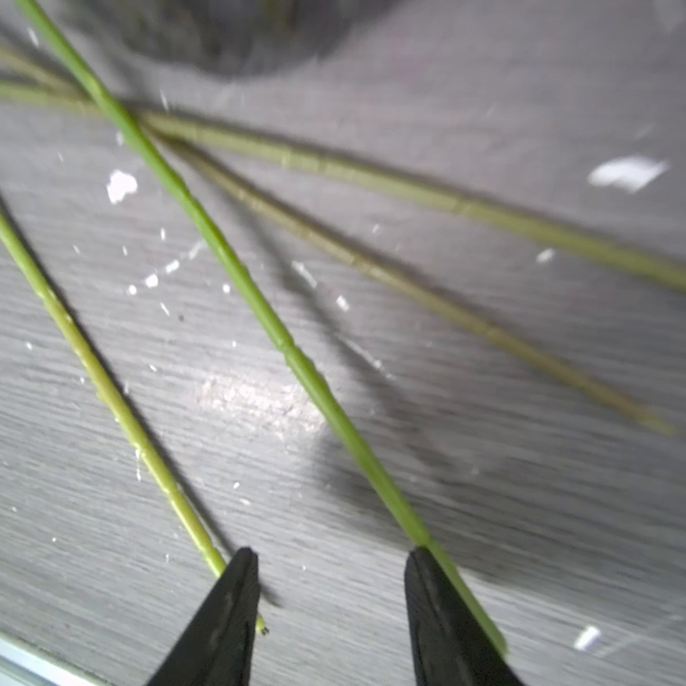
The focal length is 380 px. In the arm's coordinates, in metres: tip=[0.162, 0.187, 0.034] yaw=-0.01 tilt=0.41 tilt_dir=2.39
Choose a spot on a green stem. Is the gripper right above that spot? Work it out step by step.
Green stem: pixel (311, 379)
Spot straight below the gripper: (358, 505)
Error right in the picture ≈ -0.011 m
Error up in the picture ≈ 0.039 m
Picture right, in the arm's axes = (cos(yaw), sin(yaw)) = (cos(-0.01), sin(-0.01)) = (1.000, -0.010)
Picture up, in the arm's axes = (-sin(yaw), cos(yaw)) = (0.010, 1.000)
Move = error right * picture right + error up * picture up = -0.011 * (1.000, -0.010) + 0.039 * (0.010, 1.000) = (-0.011, 0.039) m
New position = tip + move = (0.162, 0.187) + (-0.011, 0.039) = (0.151, 0.226) m
Length of the move = sqrt((-0.011)^2 + 0.039^2) = 0.041 m
Lined up (within 0.02 m)? 0.041 >= 0.02, so no
